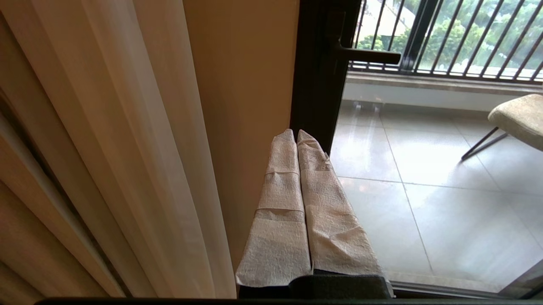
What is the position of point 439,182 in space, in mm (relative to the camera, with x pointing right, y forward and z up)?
(944, 1606, -114)

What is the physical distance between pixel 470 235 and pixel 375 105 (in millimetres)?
1048

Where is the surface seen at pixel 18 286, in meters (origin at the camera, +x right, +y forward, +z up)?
(-0.610, 0.665, -0.292)

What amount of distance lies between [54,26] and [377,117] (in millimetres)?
1929

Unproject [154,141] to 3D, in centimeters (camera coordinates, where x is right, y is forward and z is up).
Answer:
(-17.9, 41.4, 3.1)

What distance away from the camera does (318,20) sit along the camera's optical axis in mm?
484

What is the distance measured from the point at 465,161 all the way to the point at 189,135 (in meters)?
1.821

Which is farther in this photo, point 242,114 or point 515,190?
point 515,190

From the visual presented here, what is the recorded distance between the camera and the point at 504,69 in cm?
190.0

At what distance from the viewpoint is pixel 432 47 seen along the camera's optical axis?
1856 millimetres

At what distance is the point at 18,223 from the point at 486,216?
1847 millimetres

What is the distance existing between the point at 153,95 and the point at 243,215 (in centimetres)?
40.5

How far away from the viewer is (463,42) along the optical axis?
5.948 ft

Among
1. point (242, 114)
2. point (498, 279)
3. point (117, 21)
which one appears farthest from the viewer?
point (498, 279)

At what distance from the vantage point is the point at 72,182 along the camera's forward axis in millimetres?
481

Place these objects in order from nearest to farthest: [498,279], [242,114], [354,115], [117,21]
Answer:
[117,21], [242,114], [498,279], [354,115]

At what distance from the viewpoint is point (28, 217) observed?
51.4 cm

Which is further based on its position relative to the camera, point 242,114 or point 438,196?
point 438,196

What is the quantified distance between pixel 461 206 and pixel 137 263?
5.126ft

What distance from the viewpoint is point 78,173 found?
48.3 centimetres

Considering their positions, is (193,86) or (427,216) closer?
(193,86)

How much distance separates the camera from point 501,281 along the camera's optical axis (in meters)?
1.219

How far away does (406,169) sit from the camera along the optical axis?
5.456ft
